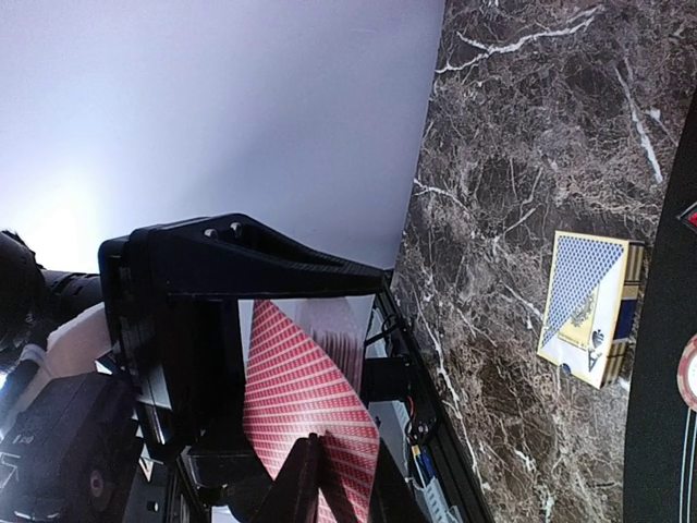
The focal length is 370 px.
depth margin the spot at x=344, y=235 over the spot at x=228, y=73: 149 millimetres
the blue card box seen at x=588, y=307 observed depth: 194 millimetres
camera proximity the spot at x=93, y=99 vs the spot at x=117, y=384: the spot at x=117, y=384
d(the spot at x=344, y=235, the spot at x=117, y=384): 523 millimetres
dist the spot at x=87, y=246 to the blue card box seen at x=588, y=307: 675 millimetres
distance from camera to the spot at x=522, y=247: 292 millimetres
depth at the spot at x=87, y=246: 535 millimetres
